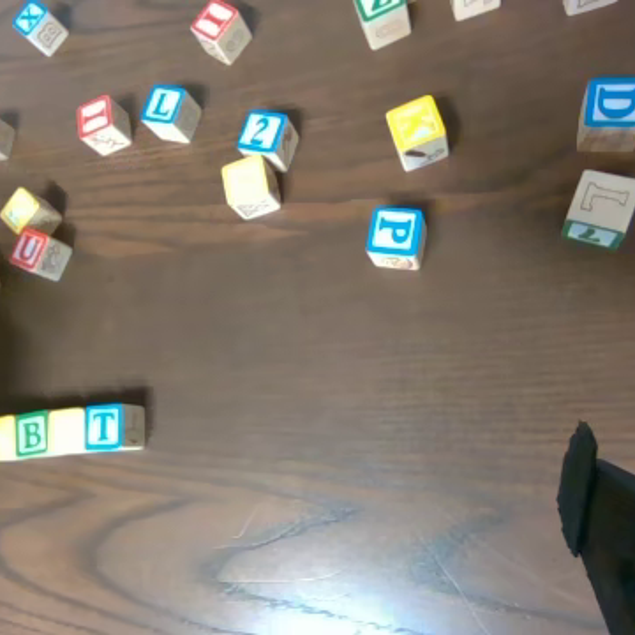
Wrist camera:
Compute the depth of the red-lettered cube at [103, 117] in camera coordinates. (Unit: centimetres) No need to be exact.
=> approx. 44cm
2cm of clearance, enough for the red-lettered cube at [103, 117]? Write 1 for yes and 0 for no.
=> 0
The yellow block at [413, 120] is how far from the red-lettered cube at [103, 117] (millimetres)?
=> approx. 238mm
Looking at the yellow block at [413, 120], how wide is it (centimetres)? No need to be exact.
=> approx. 3cm
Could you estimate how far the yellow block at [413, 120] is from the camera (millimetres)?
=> approx. 353mm
